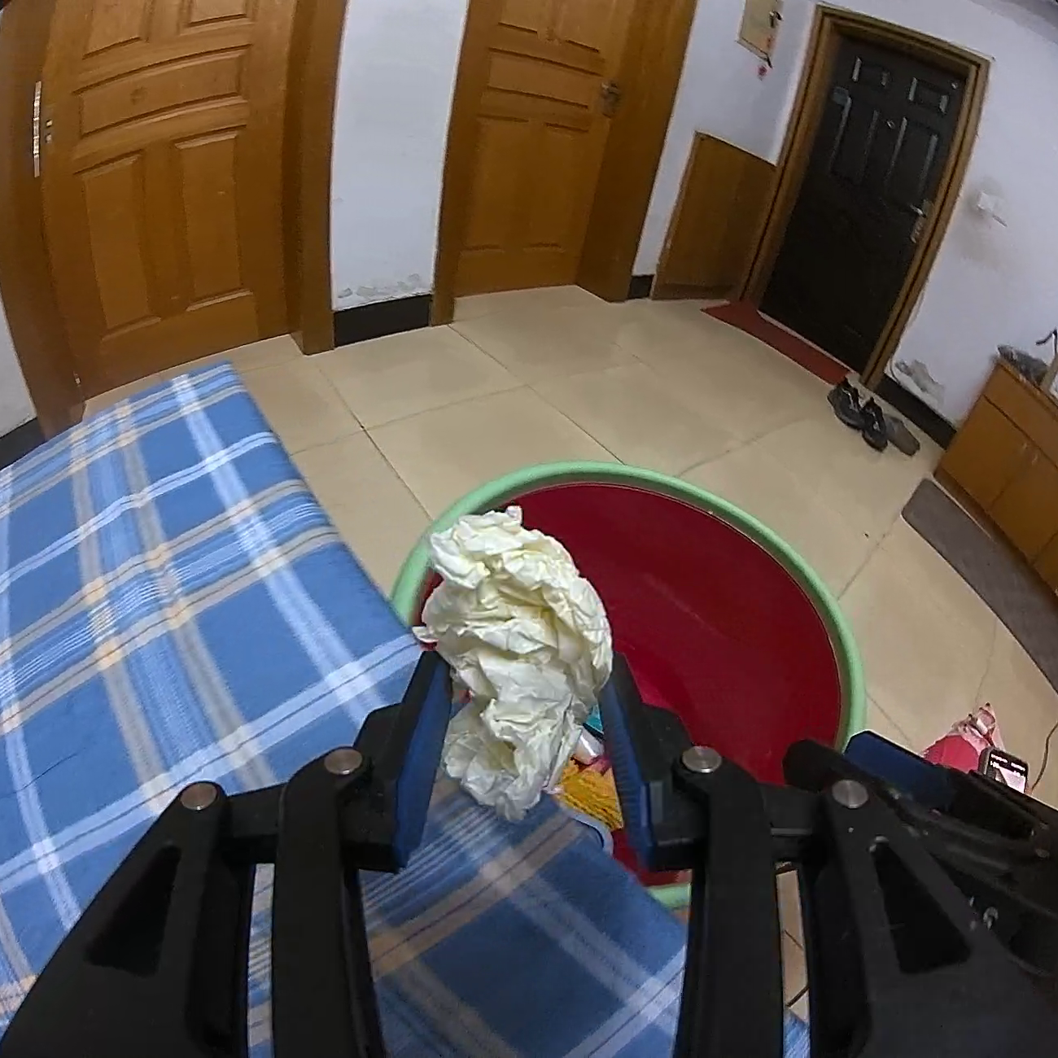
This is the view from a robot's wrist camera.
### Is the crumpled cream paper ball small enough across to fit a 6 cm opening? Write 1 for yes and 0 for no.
1

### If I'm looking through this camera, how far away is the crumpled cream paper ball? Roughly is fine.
10 cm.

